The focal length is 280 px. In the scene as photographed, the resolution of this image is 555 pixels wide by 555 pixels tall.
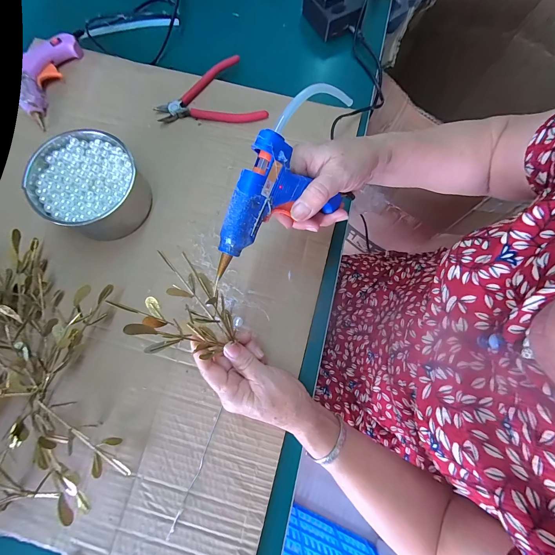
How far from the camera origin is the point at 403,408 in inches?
13.95

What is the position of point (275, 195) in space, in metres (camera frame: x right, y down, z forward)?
(-0.001, -0.069, 0.237)

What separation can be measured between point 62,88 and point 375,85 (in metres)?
0.483

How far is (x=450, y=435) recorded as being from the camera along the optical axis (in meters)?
0.235

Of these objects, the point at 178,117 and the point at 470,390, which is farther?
the point at 178,117

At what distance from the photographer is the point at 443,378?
0.828 ft

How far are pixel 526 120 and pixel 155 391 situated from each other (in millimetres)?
514

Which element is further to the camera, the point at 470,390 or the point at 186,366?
the point at 186,366

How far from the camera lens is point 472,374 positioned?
23.3 centimetres

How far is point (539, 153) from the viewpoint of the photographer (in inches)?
9.73

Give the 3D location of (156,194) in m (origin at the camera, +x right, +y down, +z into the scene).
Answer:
(-0.167, -0.114, 0.391)

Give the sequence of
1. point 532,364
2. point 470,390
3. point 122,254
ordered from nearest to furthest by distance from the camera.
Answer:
point 532,364 < point 470,390 < point 122,254

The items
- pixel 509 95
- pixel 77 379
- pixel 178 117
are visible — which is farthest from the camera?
pixel 509 95

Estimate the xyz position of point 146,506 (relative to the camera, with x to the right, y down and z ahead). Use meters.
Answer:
(-0.142, 0.248, 0.306)

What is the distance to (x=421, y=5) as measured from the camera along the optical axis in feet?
1.710

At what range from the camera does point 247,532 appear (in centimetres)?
30.4

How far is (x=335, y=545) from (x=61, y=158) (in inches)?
46.14

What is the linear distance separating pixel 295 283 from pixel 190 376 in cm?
17.0

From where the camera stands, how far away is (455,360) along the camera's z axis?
0.803 feet

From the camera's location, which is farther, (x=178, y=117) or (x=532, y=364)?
(x=178, y=117)

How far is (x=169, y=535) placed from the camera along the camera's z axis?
0.983 feet

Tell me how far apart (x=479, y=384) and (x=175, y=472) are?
31.7cm

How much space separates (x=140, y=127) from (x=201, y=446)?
1.441 feet
